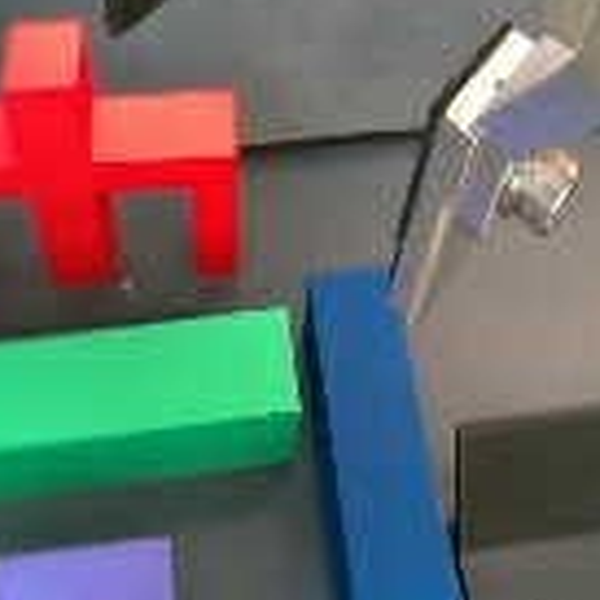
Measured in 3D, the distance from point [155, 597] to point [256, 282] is 0.135 m.
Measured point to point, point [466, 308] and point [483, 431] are 0.078 m apart.
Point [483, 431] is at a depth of 0.279 m.
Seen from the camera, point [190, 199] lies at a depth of 0.364 m.
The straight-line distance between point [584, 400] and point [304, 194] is 0.154 m.
